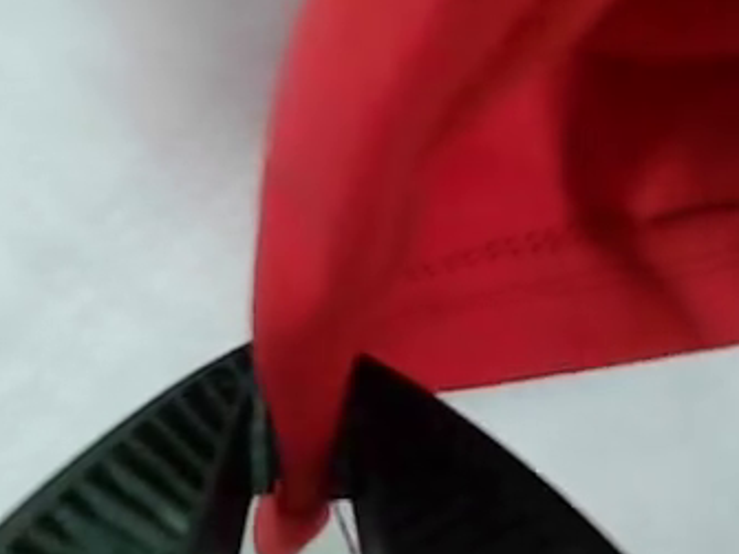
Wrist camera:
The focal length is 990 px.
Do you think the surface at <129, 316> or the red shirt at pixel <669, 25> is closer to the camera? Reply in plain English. The red shirt at pixel <669, 25>, by the look of it.
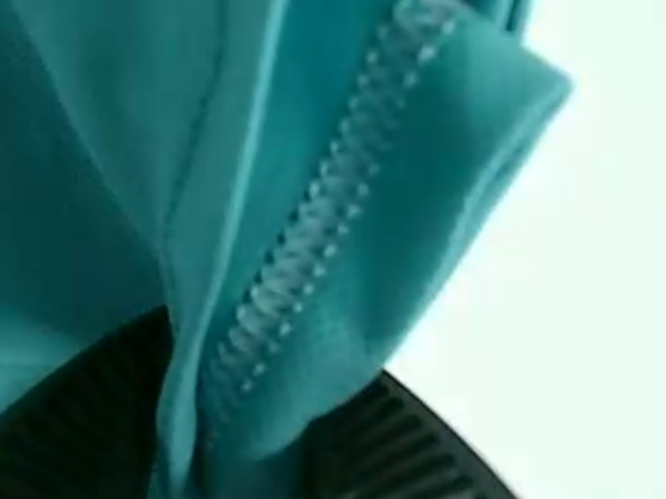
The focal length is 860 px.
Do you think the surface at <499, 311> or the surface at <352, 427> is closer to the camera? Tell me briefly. The surface at <352, 427>, by the look of it.
